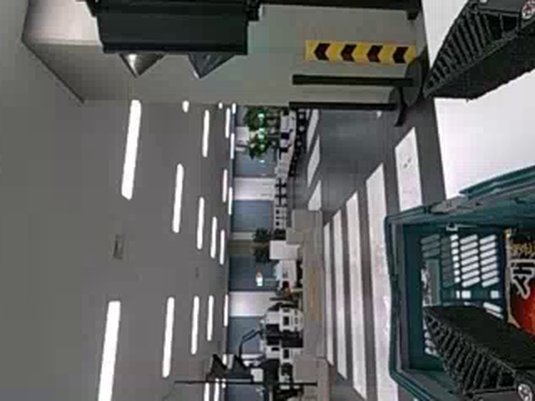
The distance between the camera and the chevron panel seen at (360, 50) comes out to 2.52 meters.
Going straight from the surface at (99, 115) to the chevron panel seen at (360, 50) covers 2.53 meters.
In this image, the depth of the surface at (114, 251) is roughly 4.01 meters.
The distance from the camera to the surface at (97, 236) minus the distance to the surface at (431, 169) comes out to 1.36 meters.
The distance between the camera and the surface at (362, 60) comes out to 2.56 meters.
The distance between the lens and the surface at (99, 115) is 3.60 meters.
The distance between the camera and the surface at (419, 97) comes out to 2.47 meters.
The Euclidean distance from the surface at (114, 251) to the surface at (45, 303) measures 1.23 meters.
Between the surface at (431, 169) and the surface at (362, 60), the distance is 0.93 meters.
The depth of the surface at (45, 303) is 2.80 meters.
